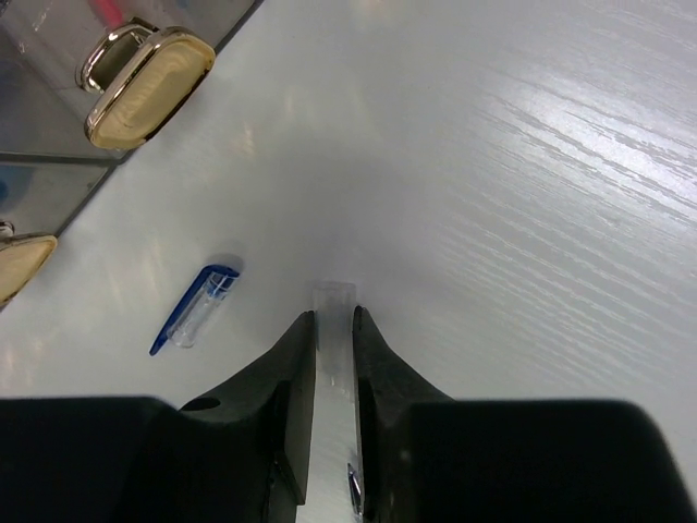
- Depth to point column 46, row 437, please.
(a) 0.015 metres
(b) 0.007 metres
(c) 0.068 metres
(d) 0.032 metres
- d
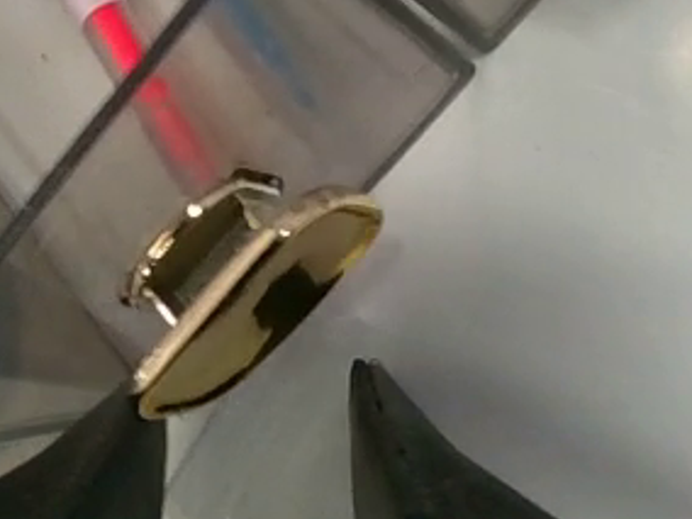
- Depth to point column 571, row 488, please.
(a) 0.224 metres
(b) 0.140 metres
- b
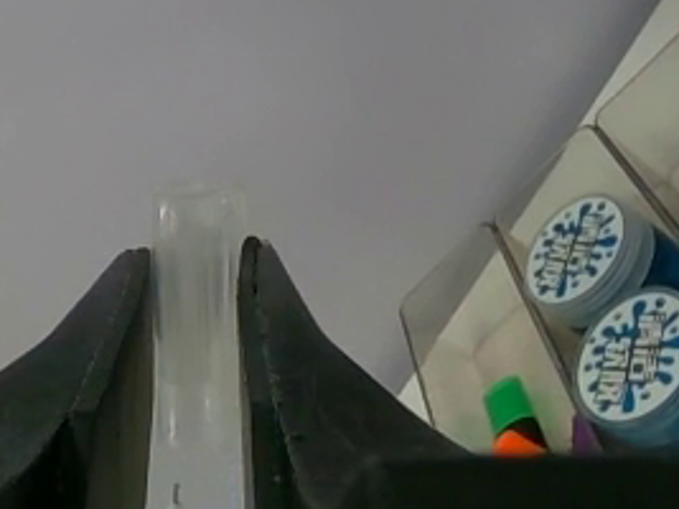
- Depth to point column 153, row 131, please.
(a) 0.600 metres
(b) 2.305 metres
(c) 1.176 metres
(d) 4.517 metres
- a
